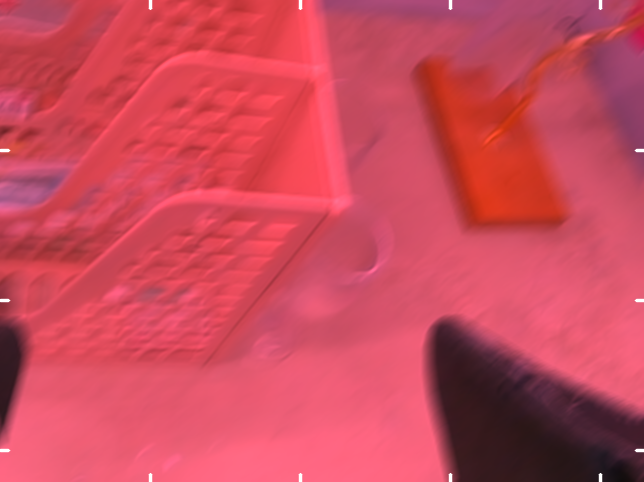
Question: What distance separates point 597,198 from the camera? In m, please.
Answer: About 0.806 meters.

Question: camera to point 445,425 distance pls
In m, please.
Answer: About 0.140 meters.

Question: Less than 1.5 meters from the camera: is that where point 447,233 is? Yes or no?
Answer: Yes.

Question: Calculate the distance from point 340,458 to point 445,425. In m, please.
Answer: About 0.434 meters.

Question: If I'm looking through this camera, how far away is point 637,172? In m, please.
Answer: About 0.864 meters.

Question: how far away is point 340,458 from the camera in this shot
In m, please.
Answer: About 0.550 meters.

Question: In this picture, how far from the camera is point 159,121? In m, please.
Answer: About 0.367 meters.

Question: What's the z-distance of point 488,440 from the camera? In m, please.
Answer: About 0.115 meters.

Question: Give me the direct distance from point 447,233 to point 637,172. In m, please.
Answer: About 0.324 meters.

